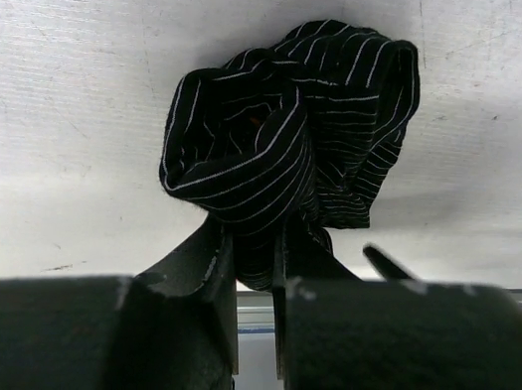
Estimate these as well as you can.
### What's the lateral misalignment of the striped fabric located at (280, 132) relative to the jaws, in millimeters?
right by 6

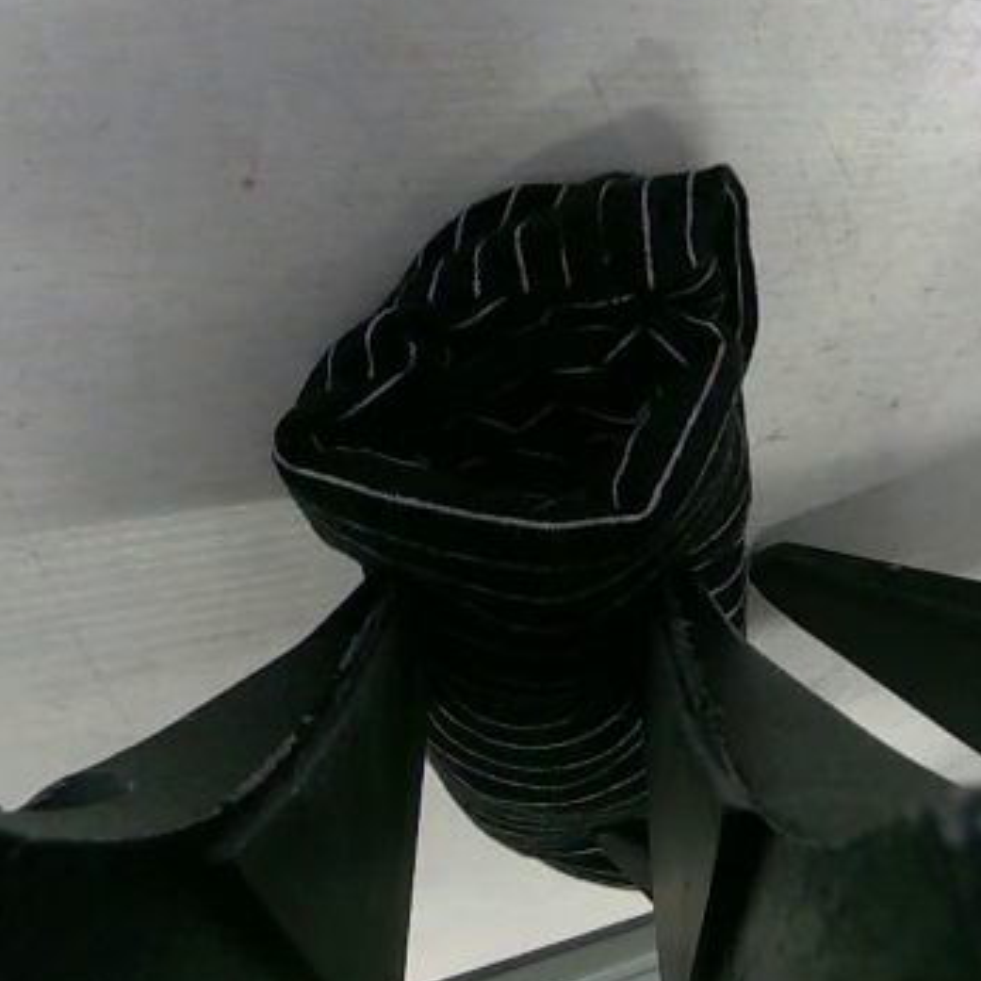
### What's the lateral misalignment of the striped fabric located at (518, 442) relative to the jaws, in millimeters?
left by 2

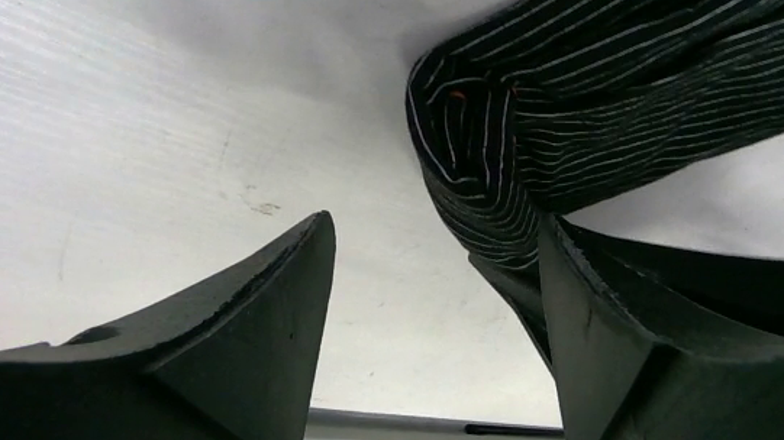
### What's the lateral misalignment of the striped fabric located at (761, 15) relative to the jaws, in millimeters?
right by 101

